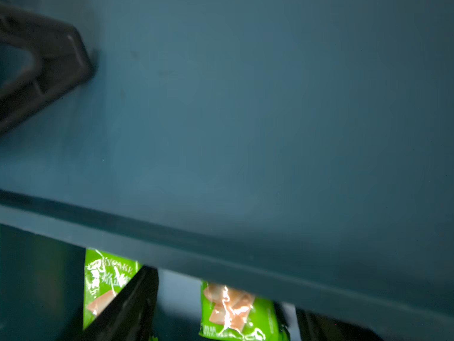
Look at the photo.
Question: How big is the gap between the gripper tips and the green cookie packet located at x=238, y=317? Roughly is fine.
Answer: Around 3 centimetres, I'd say.

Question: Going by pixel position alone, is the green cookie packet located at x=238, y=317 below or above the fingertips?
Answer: The green cookie packet located at x=238, y=317 appears below the fingertips in the photo.

